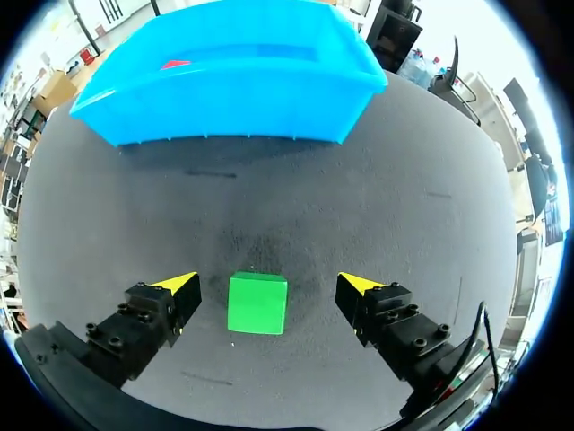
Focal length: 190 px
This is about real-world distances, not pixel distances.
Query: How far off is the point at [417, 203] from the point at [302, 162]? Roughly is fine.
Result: 10 cm
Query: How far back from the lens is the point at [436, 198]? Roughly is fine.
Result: 13 cm
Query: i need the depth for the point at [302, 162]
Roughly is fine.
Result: 13 cm
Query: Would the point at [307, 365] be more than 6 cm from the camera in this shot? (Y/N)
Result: Y
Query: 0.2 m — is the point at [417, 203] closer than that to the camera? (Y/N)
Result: Y
